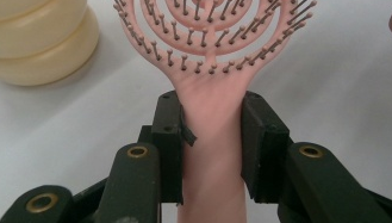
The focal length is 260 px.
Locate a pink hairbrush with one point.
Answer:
(210, 42)

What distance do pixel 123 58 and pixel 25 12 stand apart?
8.7 centimetres

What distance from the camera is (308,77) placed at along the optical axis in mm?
222

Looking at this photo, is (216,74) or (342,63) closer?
(216,74)

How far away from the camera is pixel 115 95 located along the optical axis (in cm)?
21.3

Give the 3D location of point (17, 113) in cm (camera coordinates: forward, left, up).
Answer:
(20.3, 14.6, -0.2)

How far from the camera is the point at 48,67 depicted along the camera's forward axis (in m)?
0.198

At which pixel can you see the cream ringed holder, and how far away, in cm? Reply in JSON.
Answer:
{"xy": [12, 24], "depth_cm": 16.5}

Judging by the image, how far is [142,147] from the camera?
0.245 ft

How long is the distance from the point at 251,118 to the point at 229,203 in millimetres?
31

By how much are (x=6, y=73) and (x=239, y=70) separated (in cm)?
19.6

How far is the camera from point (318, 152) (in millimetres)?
75

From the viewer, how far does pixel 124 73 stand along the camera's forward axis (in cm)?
22.6

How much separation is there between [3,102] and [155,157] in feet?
0.677

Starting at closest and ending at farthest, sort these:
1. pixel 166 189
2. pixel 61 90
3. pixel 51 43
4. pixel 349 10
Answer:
pixel 166 189
pixel 51 43
pixel 61 90
pixel 349 10

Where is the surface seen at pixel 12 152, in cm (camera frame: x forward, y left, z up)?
(18.5, 13.7, -3.0)

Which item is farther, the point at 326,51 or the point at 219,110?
the point at 326,51

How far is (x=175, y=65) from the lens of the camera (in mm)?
90

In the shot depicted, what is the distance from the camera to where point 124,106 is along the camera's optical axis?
8.15 inches
